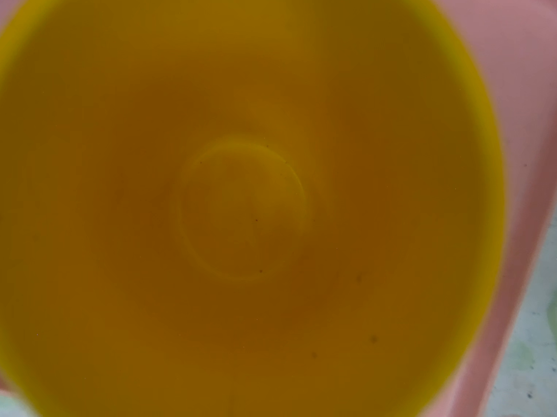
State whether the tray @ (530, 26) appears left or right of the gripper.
My answer: right.
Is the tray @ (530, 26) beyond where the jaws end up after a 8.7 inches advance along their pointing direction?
nope
